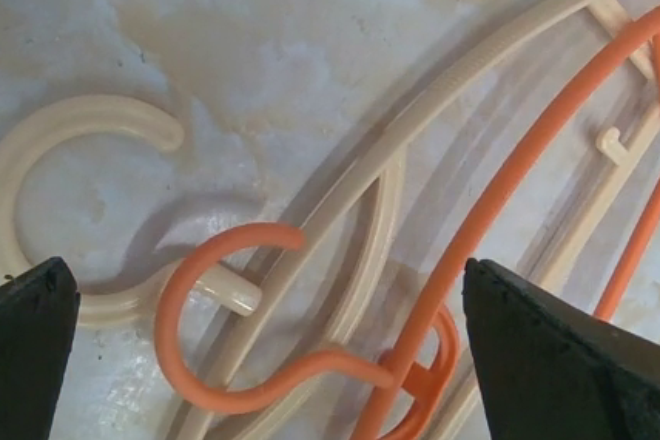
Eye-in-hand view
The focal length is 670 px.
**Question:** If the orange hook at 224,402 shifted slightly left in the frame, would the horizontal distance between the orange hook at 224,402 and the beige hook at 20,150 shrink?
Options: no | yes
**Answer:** yes

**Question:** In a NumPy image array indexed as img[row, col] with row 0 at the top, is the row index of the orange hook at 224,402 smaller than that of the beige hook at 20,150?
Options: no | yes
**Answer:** no

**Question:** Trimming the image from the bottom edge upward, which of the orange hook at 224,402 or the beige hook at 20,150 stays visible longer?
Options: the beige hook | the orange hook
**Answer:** the beige hook

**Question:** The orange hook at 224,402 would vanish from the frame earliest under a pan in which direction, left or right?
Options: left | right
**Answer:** right

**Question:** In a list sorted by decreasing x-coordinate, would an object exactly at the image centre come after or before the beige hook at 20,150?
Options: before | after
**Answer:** before

